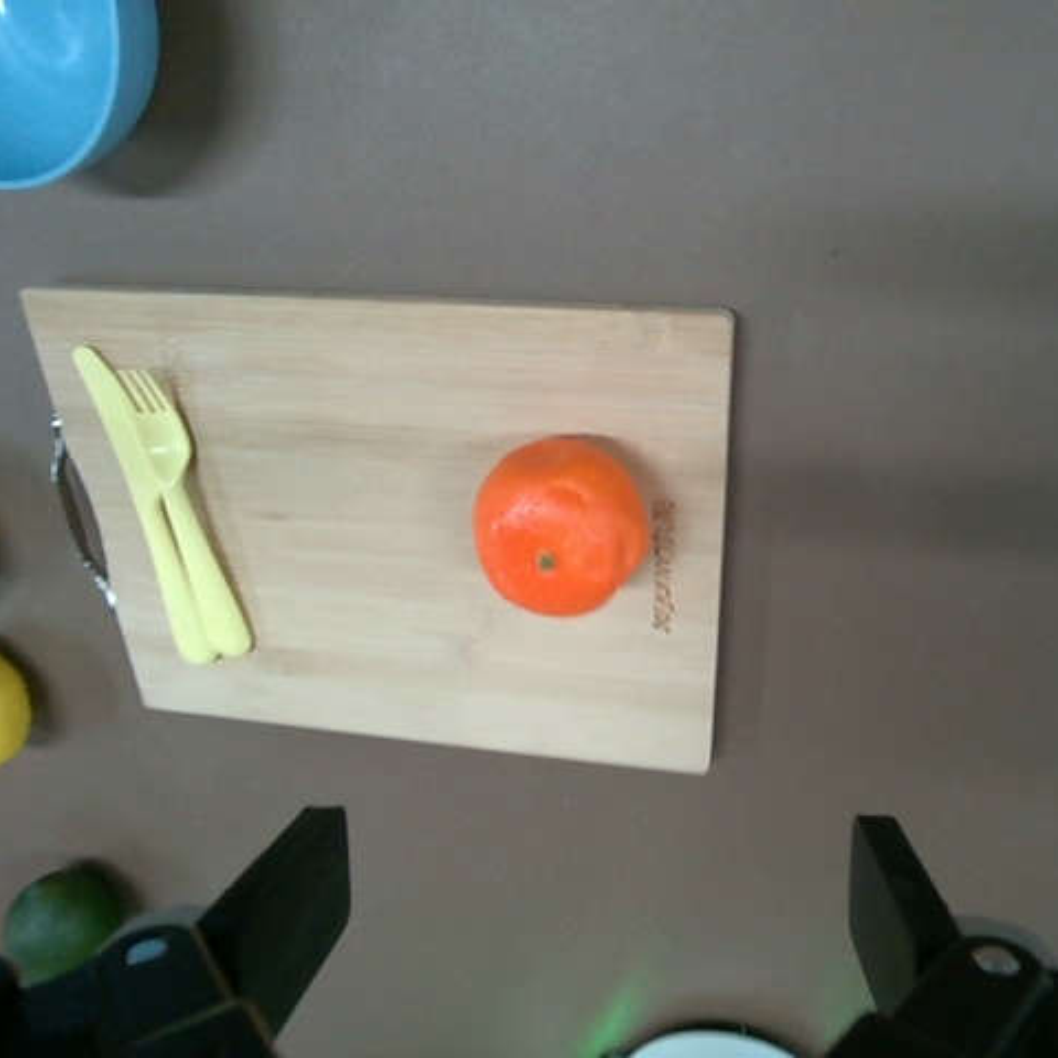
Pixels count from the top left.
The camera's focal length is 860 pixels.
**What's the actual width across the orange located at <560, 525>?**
approx. 2.9 in

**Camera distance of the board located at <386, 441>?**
approx. 15.7 in

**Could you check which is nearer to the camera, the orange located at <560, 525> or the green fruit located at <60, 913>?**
the orange

